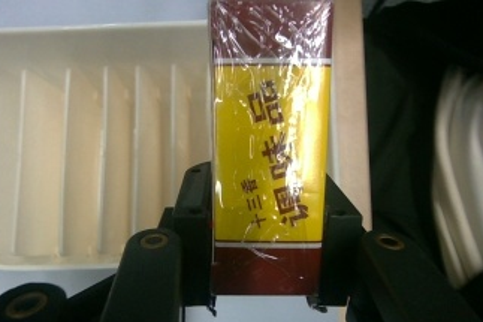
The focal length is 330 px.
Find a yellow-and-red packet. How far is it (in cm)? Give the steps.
Location: (271, 141)
Endpoints: (214, 147), (326, 147)
Apparent size = 326 - 214 = 112 px
Physical size ≈ 2.6 cm
Depth = focal length × physical size / apparent size = 330 × 2.6 / 112 = 7.7 cm
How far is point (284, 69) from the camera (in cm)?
7.1
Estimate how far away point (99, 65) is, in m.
0.217
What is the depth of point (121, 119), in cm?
22.8
